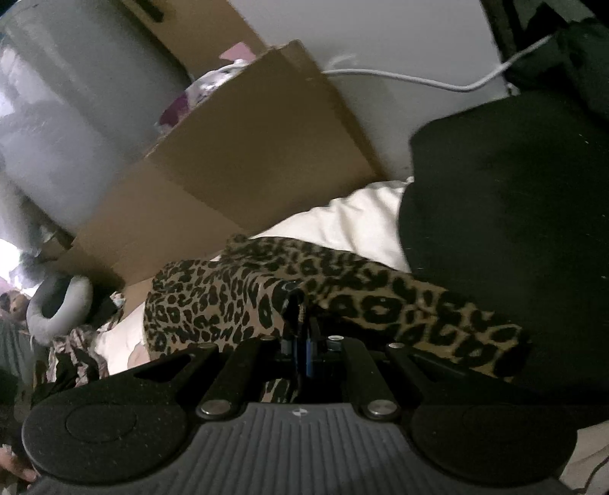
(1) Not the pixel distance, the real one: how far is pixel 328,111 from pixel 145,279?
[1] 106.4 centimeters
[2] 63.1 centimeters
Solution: [2] 63.1 centimeters
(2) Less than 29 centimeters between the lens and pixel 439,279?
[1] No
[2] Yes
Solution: [2] Yes
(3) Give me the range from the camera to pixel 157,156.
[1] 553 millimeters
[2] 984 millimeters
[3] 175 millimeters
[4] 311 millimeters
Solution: [4] 311 millimeters
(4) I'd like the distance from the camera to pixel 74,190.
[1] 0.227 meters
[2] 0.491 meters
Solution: [2] 0.491 meters
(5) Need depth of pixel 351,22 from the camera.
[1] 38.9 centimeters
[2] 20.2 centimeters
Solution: [2] 20.2 centimeters
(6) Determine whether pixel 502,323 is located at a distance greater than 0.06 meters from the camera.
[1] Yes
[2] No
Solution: [1] Yes
